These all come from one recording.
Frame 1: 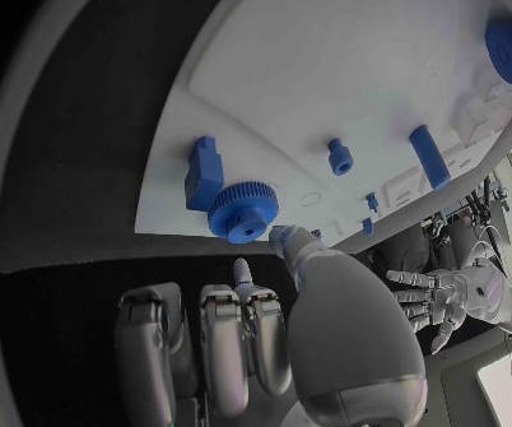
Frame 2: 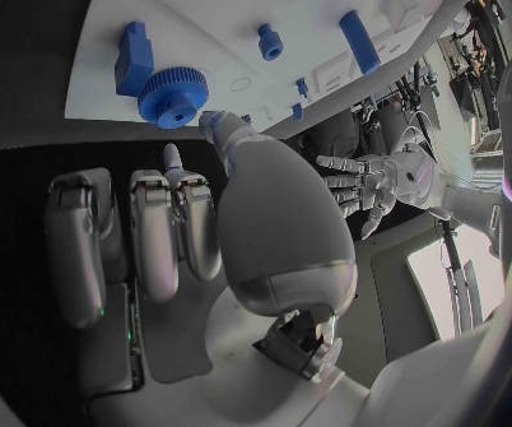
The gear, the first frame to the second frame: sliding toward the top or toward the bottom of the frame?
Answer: toward the top
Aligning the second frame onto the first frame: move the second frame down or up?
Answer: down
